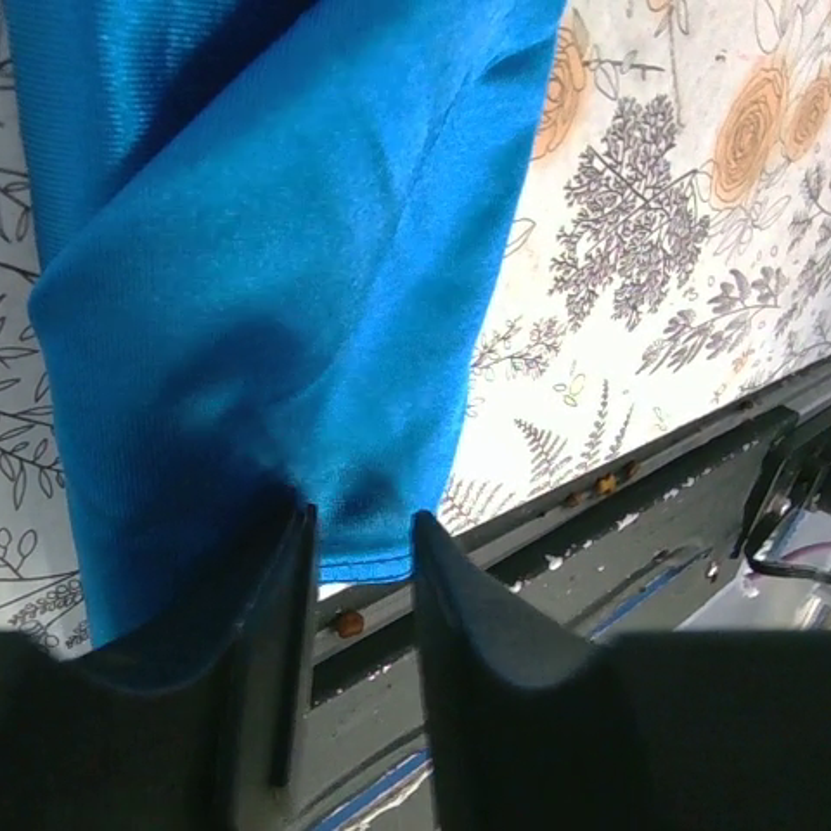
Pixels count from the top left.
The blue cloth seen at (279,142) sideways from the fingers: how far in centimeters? 0.9 centimeters left, more or less.
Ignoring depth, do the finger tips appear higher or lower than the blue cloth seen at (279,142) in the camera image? In the camera image, the finger tips appear lower than the blue cloth seen at (279,142).
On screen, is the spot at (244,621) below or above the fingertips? The spot at (244,621) appears below the fingertips in the shot.
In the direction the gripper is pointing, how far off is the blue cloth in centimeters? 0.7 centimeters or so.
